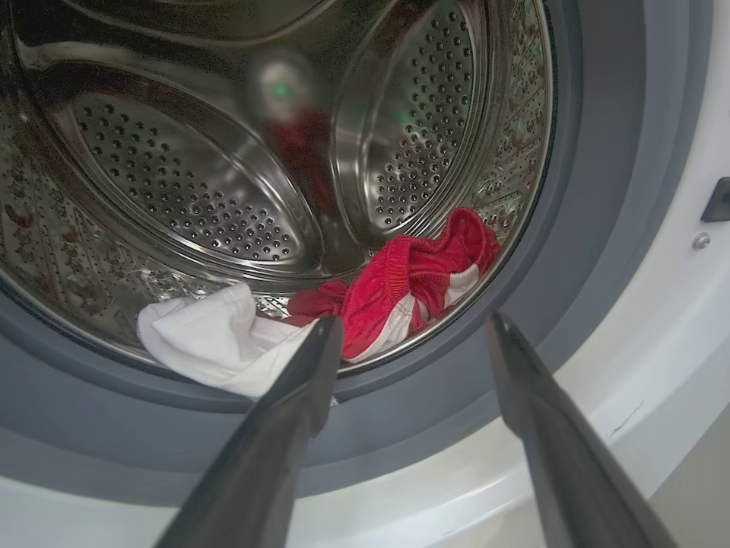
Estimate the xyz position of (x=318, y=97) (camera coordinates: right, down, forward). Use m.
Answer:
(-0.050, -0.194, 0.422)

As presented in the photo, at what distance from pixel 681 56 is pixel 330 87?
37.0 cm

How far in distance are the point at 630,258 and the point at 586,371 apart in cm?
7.0

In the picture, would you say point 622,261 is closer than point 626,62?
No

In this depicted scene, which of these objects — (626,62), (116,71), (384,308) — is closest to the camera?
(626,62)

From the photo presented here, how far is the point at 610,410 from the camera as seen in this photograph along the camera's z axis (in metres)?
0.196

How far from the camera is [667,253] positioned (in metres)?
0.143

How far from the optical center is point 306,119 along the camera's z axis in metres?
0.433

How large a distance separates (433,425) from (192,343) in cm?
14.9

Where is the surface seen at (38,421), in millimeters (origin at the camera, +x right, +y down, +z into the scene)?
(-153, 69, 182)

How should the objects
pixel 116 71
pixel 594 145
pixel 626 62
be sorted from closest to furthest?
pixel 626 62 < pixel 594 145 < pixel 116 71

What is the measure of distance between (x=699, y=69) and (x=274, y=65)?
387 millimetres

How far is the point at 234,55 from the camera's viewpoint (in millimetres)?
390

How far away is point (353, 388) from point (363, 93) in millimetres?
330

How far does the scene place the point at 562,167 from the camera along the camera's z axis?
157 millimetres

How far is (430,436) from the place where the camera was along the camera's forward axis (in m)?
0.207

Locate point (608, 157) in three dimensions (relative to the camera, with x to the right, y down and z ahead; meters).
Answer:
(0.093, -0.045, 0.133)

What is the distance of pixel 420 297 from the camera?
10.13 inches

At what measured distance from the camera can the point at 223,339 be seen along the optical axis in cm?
23.4

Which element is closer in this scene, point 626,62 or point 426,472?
point 626,62

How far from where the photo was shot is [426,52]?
0.404 m

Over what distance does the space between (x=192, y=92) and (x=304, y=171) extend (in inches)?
5.27

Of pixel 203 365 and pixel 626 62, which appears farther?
pixel 203 365
